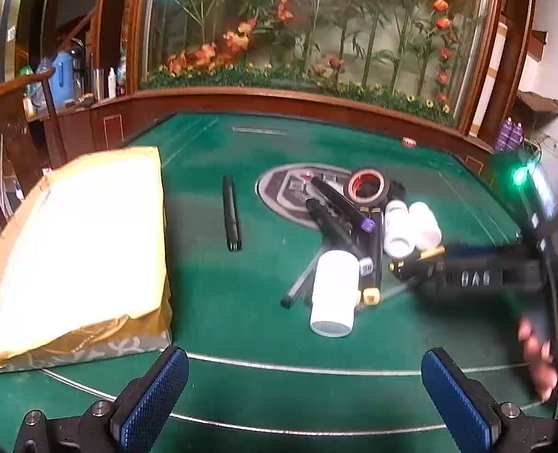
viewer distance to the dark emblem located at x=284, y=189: 38.7 cm
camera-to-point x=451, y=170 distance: 58.9 cm
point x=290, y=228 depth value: 30.9 cm
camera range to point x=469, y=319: 21.6 cm
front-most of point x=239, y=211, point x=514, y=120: point x=239, y=211
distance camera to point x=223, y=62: 123.7 cm
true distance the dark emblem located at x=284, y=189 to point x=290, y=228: 9.4 cm
